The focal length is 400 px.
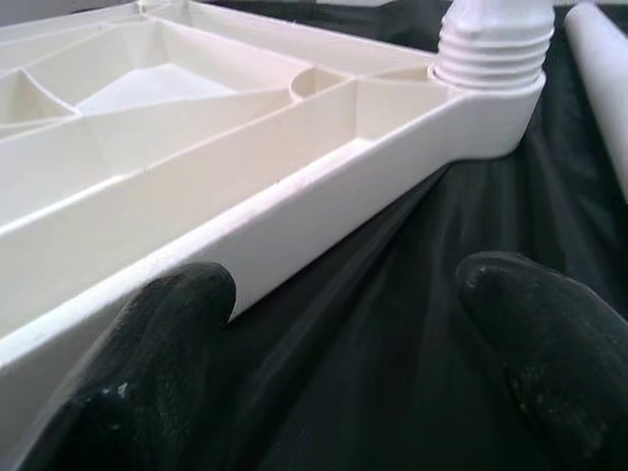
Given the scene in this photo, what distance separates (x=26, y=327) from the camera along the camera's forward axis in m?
0.084

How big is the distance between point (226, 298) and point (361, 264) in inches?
2.54

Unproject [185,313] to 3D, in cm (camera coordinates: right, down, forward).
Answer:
(-2.3, 1.5, 7.3)

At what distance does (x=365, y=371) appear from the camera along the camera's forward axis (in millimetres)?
111

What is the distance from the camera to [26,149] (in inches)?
6.33

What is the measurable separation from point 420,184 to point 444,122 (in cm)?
2.7

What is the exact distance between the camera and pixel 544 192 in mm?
159

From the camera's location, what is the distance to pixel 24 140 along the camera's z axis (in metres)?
0.159

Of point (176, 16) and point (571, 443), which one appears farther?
point (176, 16)

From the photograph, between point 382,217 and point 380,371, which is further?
point 382,217

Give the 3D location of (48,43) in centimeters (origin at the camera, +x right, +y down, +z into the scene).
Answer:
(-18.3, -13.0, 27.5)

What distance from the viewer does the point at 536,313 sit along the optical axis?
72 mm

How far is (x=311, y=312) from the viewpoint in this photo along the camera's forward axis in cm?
12.3

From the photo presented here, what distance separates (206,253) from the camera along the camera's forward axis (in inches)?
4.08

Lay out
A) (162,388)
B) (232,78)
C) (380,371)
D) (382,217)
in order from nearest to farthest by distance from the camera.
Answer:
(162,388) → (380,371) → (382,217) → (232,78)

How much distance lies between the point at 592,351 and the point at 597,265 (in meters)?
0.082

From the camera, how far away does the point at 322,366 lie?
0.112 meters

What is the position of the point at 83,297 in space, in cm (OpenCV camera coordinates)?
(-5.1, 1.5, 8.8)

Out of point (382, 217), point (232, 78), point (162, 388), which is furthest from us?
point (232, 78)

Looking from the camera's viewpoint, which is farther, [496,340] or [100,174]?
[100,174]

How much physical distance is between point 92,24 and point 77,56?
0.155ft

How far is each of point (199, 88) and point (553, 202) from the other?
225mm

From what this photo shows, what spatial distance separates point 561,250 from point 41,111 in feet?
0.819
